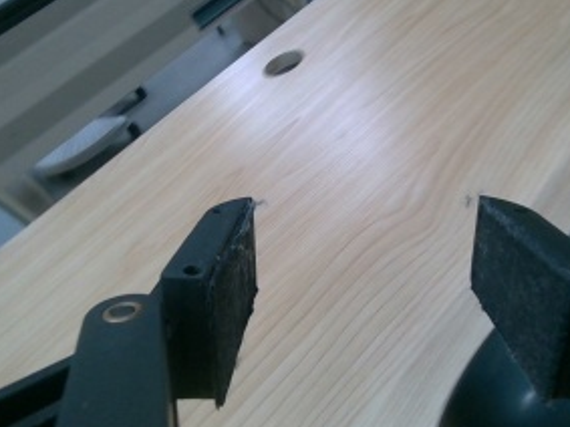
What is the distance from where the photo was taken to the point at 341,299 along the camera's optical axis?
26.5 cm

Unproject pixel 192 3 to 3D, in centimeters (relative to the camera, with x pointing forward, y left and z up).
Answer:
(144.4, 30.2, 69.1)

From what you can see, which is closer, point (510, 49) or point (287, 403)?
point (287, 403)

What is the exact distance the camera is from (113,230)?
1.371ft

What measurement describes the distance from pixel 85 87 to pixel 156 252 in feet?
3.90

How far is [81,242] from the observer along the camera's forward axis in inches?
16.81

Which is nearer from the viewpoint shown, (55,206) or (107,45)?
(55,206)

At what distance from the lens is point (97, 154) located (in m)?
1.83

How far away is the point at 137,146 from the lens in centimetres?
50.6

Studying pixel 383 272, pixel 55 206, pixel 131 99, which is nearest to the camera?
pixel 383 272

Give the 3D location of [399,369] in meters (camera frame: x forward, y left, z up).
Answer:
(0.223, -0.060, -0.081)

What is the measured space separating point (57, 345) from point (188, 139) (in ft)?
0.74

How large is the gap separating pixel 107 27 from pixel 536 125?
4.464 feet

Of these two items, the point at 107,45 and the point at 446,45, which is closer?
the point at 446,45

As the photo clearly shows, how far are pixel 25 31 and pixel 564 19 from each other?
1.31 meters

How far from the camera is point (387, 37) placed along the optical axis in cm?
44.0

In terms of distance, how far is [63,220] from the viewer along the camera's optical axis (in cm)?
46.7

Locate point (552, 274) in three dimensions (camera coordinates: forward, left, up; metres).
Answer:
(0.069, -0.044, -0.010)

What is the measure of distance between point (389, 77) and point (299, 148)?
0.354 feet

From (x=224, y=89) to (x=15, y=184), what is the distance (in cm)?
117.8

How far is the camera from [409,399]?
0.21 m

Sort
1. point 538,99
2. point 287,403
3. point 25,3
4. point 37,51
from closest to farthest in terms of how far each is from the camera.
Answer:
1. point 287,403
2. point 538,99
3. point 25,3
4. point 37,51

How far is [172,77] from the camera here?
213.5cm
